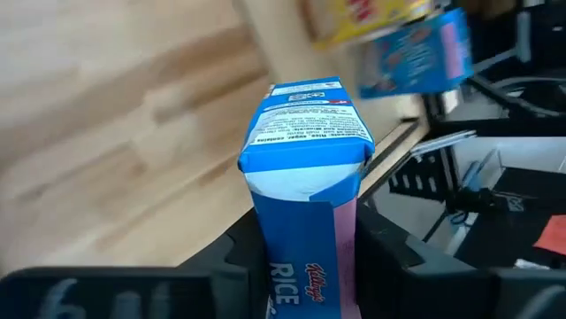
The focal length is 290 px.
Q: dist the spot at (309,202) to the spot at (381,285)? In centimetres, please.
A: 2.8 centimetres
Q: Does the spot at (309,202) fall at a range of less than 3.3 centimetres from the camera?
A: no
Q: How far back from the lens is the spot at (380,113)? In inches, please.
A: 16.5 inches
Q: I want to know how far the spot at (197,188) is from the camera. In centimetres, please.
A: 42.2 centimetres
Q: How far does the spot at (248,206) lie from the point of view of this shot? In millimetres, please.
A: 471 millimetres
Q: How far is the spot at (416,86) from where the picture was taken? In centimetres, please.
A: 32.3 centimetres
